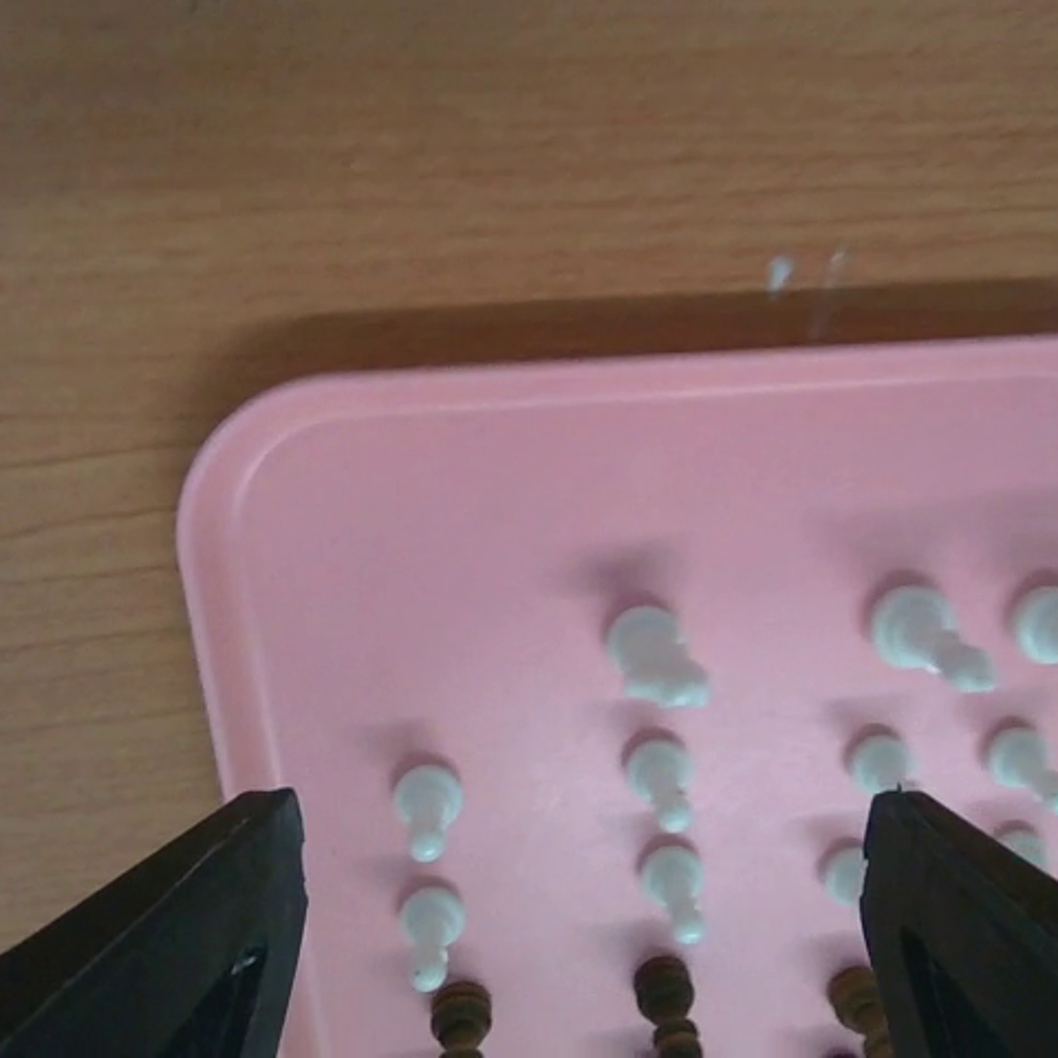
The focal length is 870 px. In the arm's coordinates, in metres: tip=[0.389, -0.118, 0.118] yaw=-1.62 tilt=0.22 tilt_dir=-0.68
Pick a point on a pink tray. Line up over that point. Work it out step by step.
Pink tray: at (415, 545)
Where the gripper would land: (526, 574)
Error right in the image ≈ -0.024 m
Error up in the image ≈ 0.008 m
Image right, in the arm's axes = (cos(yaw), sin(yaw)) = (cos(-1.62), sin(-1.62)) = (-0.049, -0.999)
Image up, in the arm's axes = (-sin(yaw), cos(yaw)) = (0.999, -0.049)
Move = error right × image right + error up × image up = -0.024 × (-0.049, -0.999) + 0.008 × (0.999, -0.049) = (0.009, 0.024) m
Goal = tip + move = (0.389, -0.118) + (0.009, 0.024) = (0.398, -0.094) m
Length of the move = √(0.009² + 0.024²) = 0.026 m
Lined up before the move (within 0.02 m)? 0.026 ≥ 0.02, so no
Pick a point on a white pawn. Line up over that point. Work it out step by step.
White pawn: at (1056, 633)
Where the gripper would land: (526, 574)
Error right in the image ≈ 0.122 m
Error up in the image ≈ -0.016 m
Image right, in the arm's axes = (cos(yaw), sin(yaw)) = (cos(-1.62), sin(-1.62)) = (-0.049, -0.999)
Image up, in the arm's axes = (-sin(yaw), cos(yaw)) = (0.999, -0.049)
Move = error right × image right + error up × image up = 0.122 × (-0.049, -0.999) + (-0.016) × (0.999, -0.049) = (-0.022, -0.121) m
Goal = tip + move = (0.389, -0.118) + (-0.022, -0.121) = (0.367, -0.239) m
Length of the move = √((-0.022)² + (-0.121)²) = 0.123 m
Lined up before the move (within 0.02 m)? 0.123 ≥ 0.02, so no
